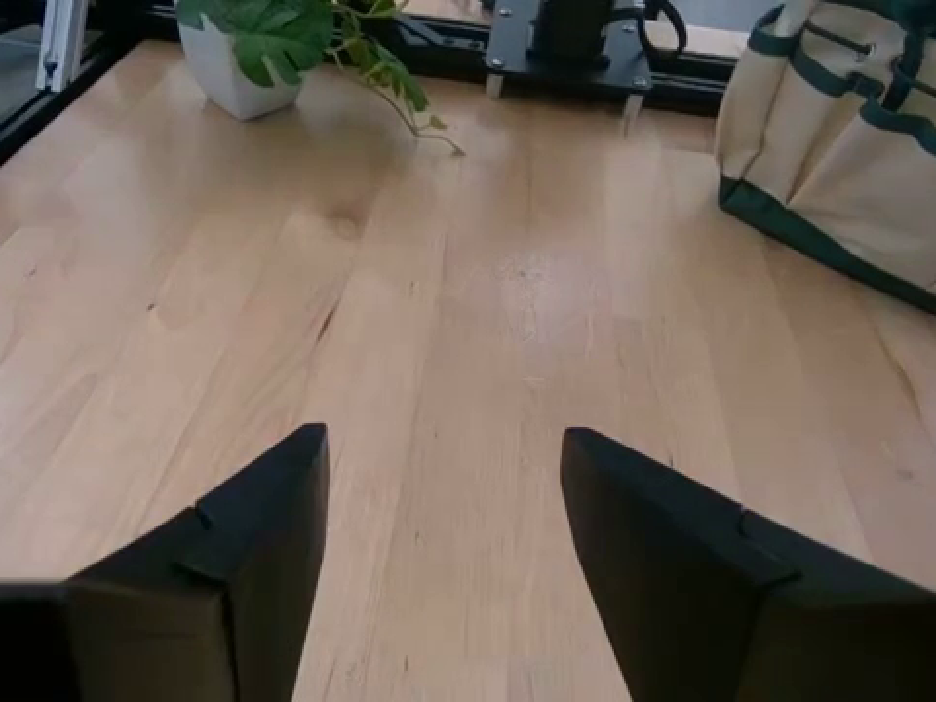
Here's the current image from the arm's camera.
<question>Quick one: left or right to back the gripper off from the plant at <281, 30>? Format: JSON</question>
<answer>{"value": "right"}</answer>
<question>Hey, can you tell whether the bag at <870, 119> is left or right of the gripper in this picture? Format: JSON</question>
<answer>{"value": "right"}</answer>
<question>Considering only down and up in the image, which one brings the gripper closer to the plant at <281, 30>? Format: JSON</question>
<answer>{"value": "up"}</answer>
